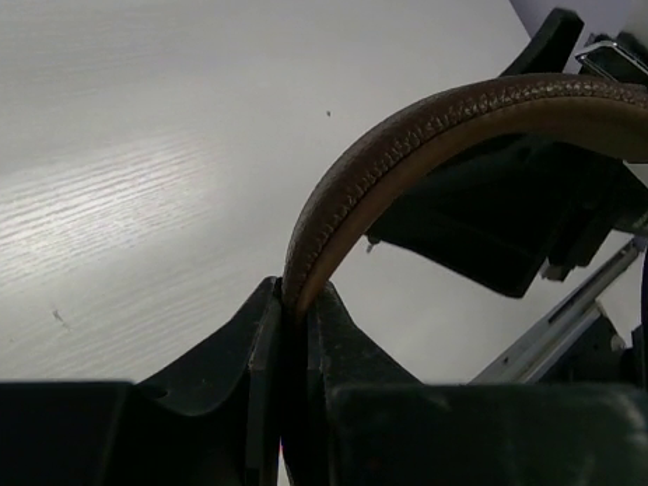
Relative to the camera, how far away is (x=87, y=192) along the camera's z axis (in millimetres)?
348

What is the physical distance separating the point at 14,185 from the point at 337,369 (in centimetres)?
31.0

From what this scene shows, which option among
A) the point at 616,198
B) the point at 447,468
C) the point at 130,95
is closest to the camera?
the point at 447,468

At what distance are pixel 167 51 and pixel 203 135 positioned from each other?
0.237ft

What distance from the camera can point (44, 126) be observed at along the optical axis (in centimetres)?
34.6

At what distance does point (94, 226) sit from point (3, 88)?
104 millimetres

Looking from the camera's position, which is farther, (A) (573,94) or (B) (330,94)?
(B) (330,94)

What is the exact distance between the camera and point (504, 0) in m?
0.728

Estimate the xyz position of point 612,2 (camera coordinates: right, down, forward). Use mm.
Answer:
(355, -296, 663)

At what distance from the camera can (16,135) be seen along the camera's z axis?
13.18 inches

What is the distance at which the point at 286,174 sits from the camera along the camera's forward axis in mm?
439

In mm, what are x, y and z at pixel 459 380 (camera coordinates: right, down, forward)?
(116, 117, 473)

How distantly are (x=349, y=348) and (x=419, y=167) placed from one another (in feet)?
0.154

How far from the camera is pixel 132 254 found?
1.157 ft

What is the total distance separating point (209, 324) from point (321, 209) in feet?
0.862

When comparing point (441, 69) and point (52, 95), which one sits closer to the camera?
point (52, 95)

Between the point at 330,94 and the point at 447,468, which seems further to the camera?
the point at 330,94

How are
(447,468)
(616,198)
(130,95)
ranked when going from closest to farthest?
1. (447,468)
2. (616,198)
3. (130,95)

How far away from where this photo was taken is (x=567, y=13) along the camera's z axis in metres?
0.244

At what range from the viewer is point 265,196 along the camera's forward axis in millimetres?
422

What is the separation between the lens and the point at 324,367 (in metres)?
0.086

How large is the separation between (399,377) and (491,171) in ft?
0.526

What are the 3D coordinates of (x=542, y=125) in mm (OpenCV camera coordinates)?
(52, -28, 129)
